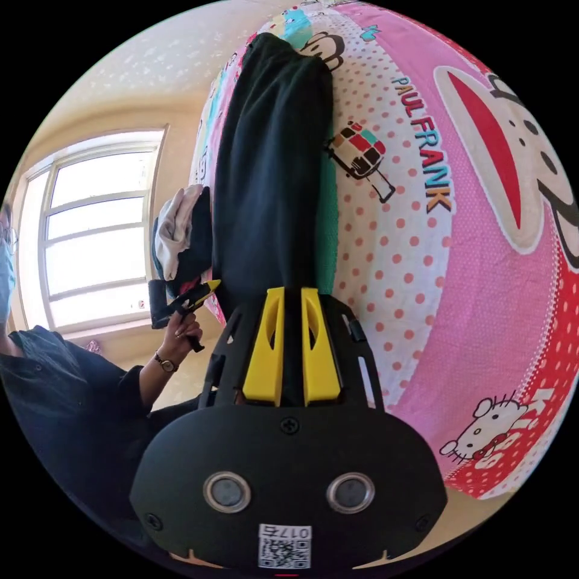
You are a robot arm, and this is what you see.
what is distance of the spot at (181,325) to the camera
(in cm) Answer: The spot at (181,325) sits about 30.9 cm away.
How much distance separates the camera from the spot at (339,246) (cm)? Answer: 15.5 cm, roughly.
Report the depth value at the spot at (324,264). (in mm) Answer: It's about 160 mm away.
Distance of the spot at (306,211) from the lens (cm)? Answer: Its depth is about 13.3 cm.
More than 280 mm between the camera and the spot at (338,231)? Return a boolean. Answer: false
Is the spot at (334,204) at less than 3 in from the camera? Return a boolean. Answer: false
